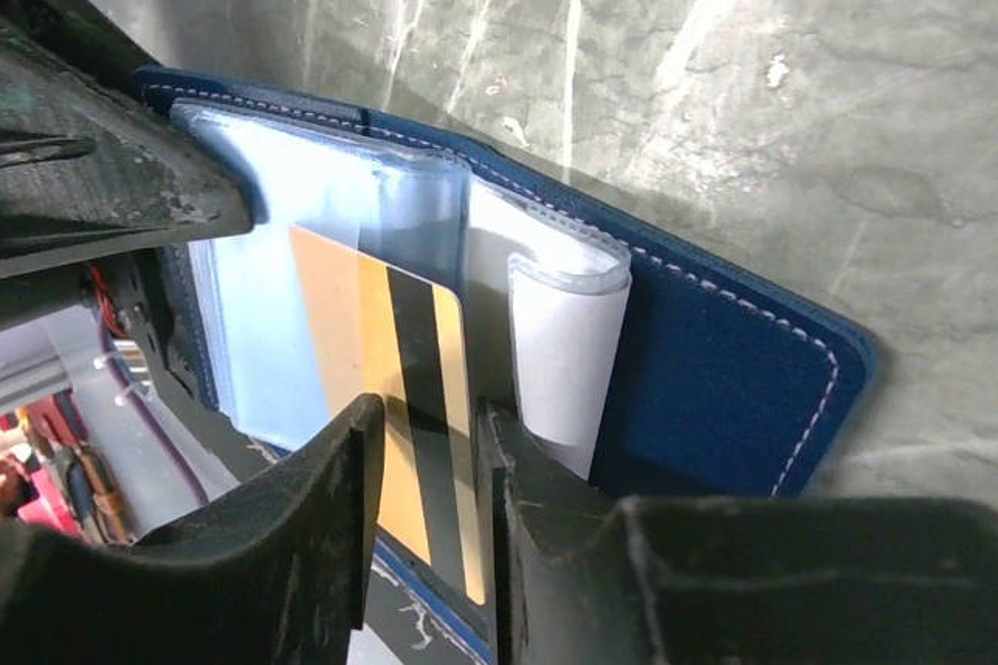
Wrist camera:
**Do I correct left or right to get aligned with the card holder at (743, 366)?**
right

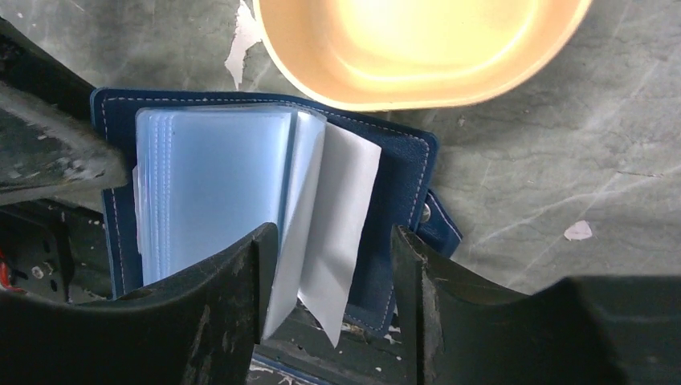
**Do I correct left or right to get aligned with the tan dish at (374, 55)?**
right

